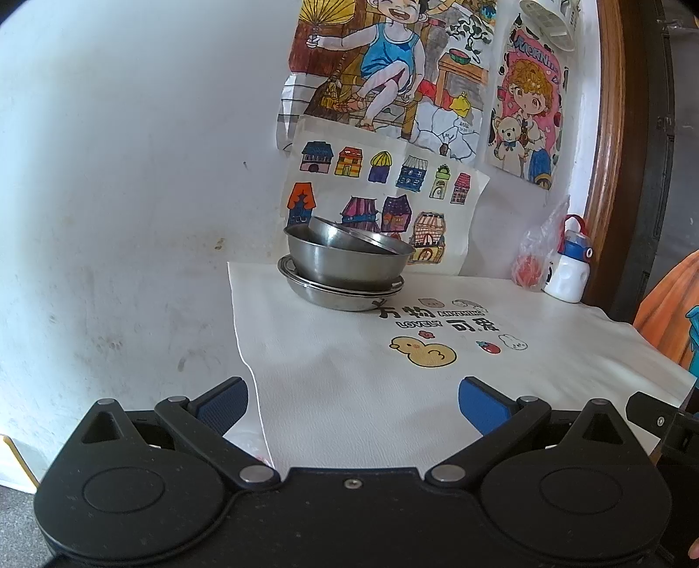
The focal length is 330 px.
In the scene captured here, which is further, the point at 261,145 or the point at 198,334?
the point at 198,334

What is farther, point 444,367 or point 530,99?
point 530,99

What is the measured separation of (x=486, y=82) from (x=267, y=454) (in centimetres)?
68.4

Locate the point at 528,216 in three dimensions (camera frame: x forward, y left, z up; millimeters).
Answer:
(671, -410, 201)

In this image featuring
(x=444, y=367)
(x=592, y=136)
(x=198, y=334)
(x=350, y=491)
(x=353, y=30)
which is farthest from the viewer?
(x=592, y=136)

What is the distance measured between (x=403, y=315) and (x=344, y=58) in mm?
393

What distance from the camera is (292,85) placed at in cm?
38.6

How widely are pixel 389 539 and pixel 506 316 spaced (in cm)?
50.2

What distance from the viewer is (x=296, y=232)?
0.40 meters

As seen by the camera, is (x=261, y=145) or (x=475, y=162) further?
(x=475, y=162)

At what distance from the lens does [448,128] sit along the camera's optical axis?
1.672 ft

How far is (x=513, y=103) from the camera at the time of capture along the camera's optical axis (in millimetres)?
534

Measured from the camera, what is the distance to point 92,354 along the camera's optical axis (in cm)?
42.7

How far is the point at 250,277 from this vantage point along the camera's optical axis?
427 mm

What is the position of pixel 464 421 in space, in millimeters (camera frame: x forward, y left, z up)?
(237, -88, -95)

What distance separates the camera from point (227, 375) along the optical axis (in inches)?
21.35

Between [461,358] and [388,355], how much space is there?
0.09 m

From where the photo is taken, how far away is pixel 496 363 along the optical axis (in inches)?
13.00

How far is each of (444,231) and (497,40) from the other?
0.44 m

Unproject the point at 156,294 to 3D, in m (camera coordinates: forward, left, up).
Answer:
(0.441, 0.308, 0.011)

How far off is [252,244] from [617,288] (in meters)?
0.99

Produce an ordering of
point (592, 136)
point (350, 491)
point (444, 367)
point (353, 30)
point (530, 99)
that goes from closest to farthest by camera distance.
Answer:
1. point (350, 491)
2. point (444, 367)
3. point (353, 30)
4. point (530, 99)
5. point (592, 136)

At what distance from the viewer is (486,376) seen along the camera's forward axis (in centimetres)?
30.5
